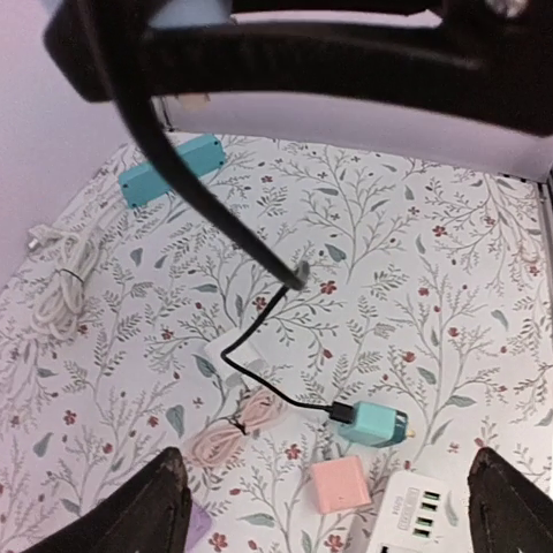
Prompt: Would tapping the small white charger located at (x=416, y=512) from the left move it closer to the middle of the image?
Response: No

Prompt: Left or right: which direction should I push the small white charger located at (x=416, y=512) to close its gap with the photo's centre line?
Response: Left

